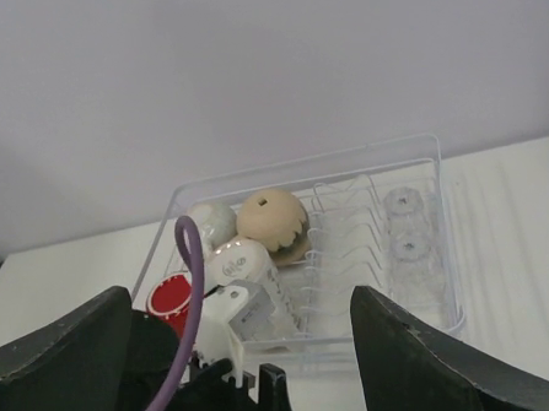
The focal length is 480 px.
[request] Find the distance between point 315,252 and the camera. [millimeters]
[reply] 703
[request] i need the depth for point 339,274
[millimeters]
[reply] 676
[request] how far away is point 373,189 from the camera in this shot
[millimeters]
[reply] 772
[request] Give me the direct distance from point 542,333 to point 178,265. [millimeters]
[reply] 537
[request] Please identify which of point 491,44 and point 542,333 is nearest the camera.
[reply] point 542,333
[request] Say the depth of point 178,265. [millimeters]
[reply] 809
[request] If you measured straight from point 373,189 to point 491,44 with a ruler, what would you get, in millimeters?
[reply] 256
